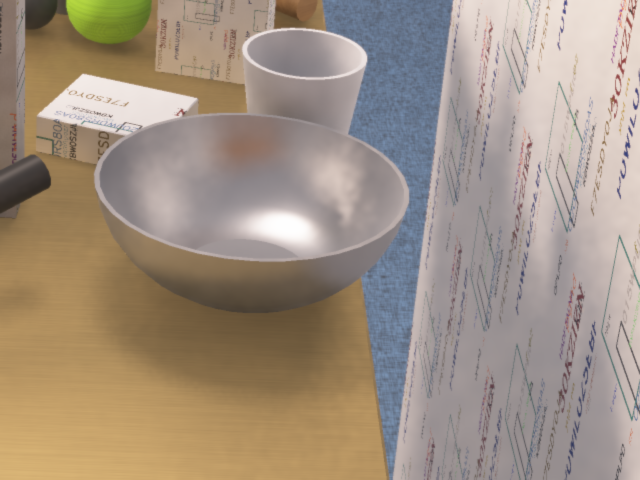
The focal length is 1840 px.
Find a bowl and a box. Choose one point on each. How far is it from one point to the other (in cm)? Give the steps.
Bowl: pixel (250, 208), depth ≈ 115.3 cm
Box: pixel (103, 116), depth ≈ 121.8 cm
Offset across the image ≈ 11.7 cm
Depth offset = 121.8 − 115.3 = 6.5 cm
Straight-line distance = √(offset across the image² + depth offset²) = √(11.7² + 6.5²) = 13.4 cm
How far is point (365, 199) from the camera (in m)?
1.127
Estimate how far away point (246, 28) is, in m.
1.322
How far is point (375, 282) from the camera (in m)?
2.581
